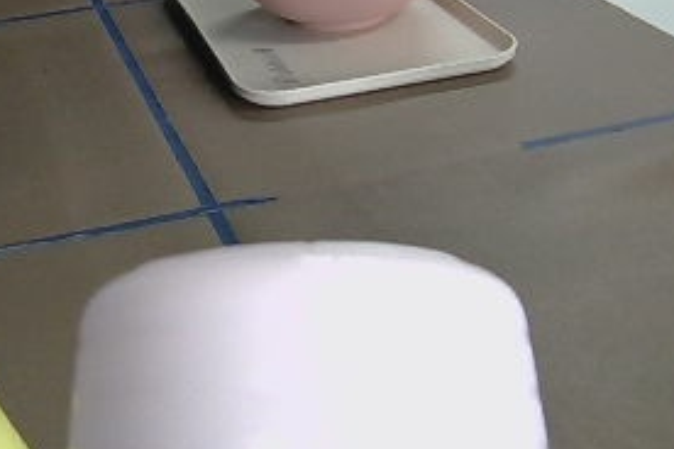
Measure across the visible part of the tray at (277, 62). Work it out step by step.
Physical size: about 25.8 cm
Edge pixels: (199, 32), (511, 58)
Apparent size = sqrt((511 - 199)^2 + (58 - 32)^2) = 313 px
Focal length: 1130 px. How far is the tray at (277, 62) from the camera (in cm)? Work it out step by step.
Depth = focal length * physical size / apparent size = 1130 * 25.8 / 313 = 93.1 cm
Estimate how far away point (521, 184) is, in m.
0.678
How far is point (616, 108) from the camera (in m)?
0.762
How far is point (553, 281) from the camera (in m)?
0.582
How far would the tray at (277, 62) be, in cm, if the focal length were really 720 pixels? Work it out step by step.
Depth = focal length * physical size / apparent size = 720 * 25.8 / 313 = 59.3 cm
